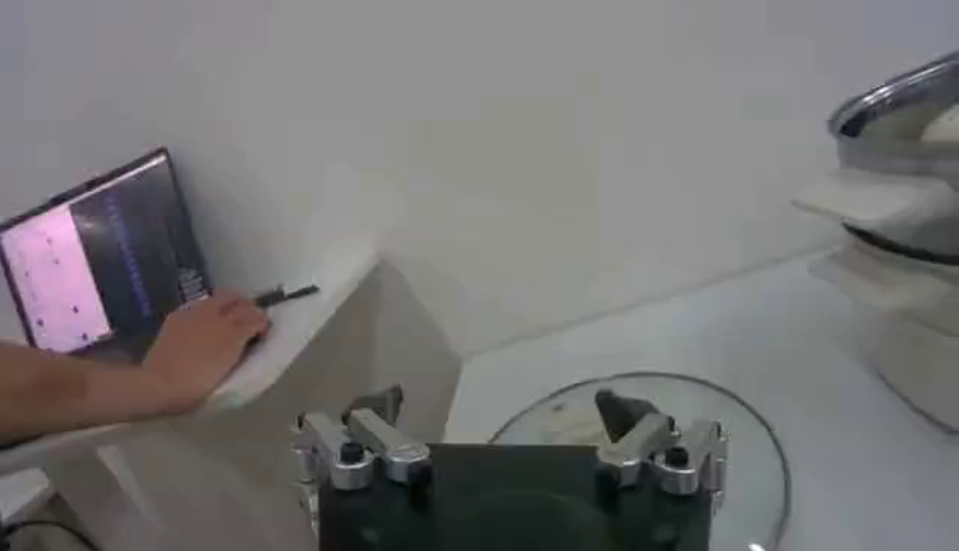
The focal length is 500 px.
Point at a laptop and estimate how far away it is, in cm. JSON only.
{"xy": [96, 255], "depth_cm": 75.2}
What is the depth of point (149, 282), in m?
0.732
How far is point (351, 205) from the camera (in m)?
0.714
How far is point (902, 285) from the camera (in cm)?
30.1
